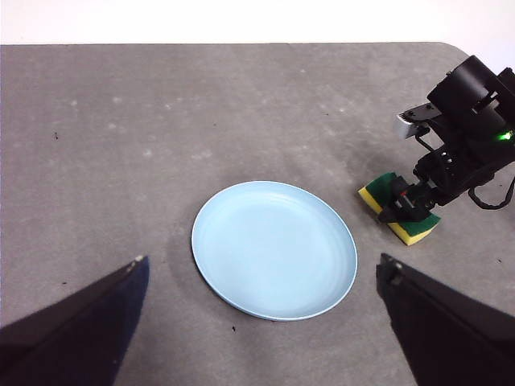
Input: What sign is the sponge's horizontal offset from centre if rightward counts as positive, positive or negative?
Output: Positive.
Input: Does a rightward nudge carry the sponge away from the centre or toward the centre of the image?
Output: Away from the centre.
